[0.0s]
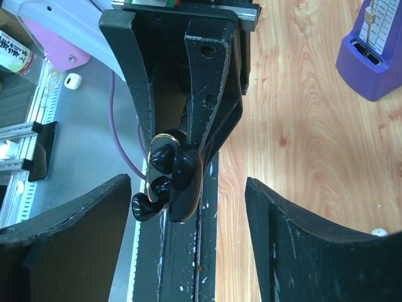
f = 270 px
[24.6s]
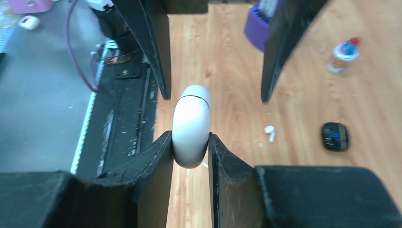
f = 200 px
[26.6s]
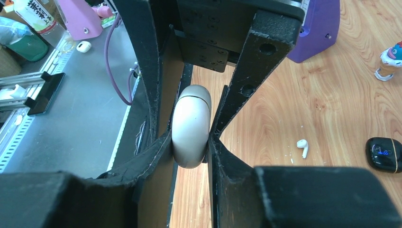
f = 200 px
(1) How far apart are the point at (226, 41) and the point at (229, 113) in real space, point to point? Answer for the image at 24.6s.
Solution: 20.4 centimetres
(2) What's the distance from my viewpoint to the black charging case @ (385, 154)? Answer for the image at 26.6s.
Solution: 29.8 centimetres
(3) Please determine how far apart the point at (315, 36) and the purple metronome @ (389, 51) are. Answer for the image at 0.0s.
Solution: 17.3 centimetres
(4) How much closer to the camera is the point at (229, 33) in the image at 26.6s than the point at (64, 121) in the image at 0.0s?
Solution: 61.5 centimetres
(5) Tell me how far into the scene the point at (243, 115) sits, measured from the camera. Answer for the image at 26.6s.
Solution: 42.3 centimetres
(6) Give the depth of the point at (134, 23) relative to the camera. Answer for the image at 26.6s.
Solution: 10.6 centimetres
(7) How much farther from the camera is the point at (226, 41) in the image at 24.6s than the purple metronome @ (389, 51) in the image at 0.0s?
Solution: 17.2 centimetres
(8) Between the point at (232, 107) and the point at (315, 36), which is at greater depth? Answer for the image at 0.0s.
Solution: The point at (315, 36)
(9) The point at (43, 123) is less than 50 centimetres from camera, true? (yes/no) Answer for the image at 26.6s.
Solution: No
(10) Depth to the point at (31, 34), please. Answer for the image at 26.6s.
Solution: 243.2 centimetres
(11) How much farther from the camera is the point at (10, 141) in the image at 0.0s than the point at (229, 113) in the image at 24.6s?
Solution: 37.0 centimetres
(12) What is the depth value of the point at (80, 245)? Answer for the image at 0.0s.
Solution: 8.7 centimetres
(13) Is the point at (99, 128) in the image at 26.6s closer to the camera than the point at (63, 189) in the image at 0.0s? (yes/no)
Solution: Yes
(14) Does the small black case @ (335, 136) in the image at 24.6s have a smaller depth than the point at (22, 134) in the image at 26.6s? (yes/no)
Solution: Yes
